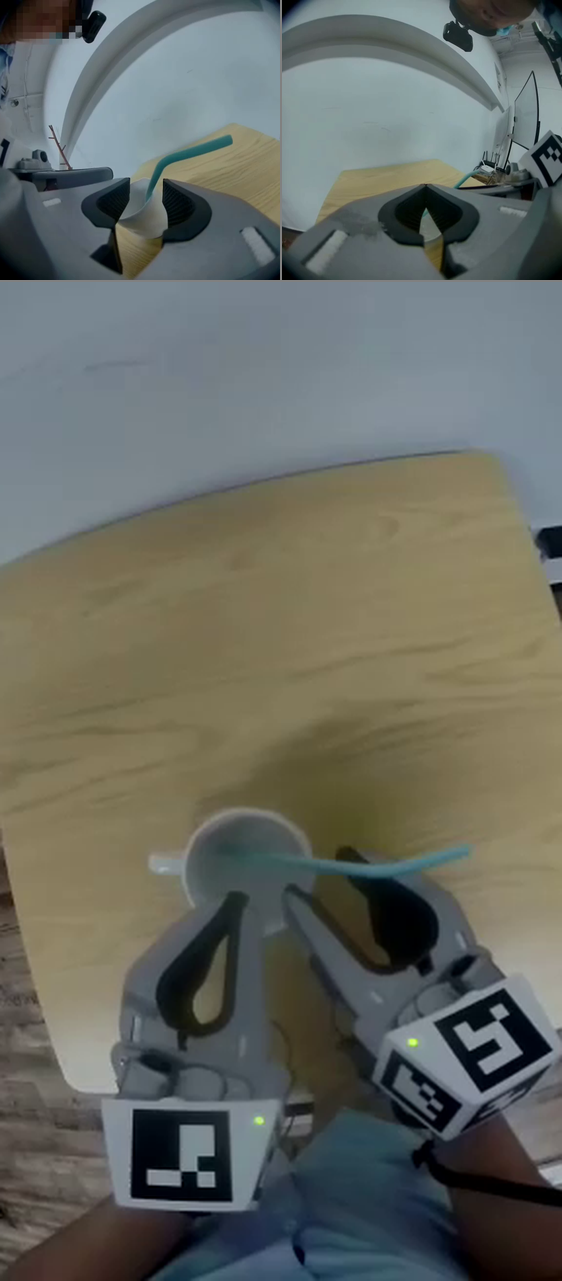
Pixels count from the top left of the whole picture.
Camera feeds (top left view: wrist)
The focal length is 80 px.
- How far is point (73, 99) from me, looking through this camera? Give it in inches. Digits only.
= 21.4
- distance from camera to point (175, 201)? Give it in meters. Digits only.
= 0.073
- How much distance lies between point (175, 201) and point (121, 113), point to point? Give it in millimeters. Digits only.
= 537
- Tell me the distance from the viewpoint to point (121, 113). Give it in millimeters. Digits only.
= 524
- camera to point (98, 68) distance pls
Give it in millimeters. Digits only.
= 432
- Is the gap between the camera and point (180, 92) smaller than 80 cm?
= yes
